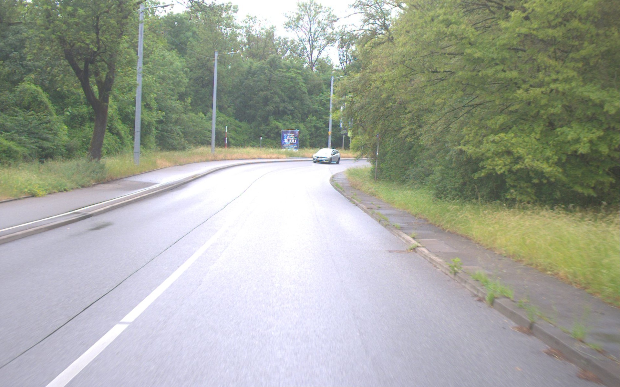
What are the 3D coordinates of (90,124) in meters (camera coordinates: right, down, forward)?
(-12.86, -3.82, 65.57)

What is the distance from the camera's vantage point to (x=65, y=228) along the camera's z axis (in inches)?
941

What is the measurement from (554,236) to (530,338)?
5.35 m

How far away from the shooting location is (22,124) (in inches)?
2215

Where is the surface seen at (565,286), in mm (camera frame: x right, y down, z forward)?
(3317, 1238, 14231)

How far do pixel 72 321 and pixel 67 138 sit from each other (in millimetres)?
49945

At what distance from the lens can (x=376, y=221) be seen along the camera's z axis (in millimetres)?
30376

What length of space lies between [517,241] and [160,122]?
57905 millimetres

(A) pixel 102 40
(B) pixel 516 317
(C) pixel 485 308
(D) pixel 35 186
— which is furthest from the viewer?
(A) pixel 102 40

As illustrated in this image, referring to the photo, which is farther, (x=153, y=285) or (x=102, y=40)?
(x=102, y=40)

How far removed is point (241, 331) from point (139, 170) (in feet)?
147

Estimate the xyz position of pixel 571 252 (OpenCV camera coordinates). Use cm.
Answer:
(360, 85, 1510)

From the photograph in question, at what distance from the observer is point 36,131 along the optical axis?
188 ft

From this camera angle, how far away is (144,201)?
35.9 m

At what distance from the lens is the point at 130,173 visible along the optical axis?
52.0m

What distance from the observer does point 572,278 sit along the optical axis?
49.0 ft

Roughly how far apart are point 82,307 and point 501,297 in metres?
4.70

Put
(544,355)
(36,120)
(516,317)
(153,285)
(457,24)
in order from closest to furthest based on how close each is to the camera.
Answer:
(544,355) < (516,317) < (153,285) < (457,24) < (36,120)

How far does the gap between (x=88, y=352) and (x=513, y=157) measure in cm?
1630

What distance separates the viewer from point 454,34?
998 inches

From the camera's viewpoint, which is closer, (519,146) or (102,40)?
(519,146)

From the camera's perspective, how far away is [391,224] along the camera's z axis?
28.5 metres

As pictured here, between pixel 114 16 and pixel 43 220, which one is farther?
pixel 114 16
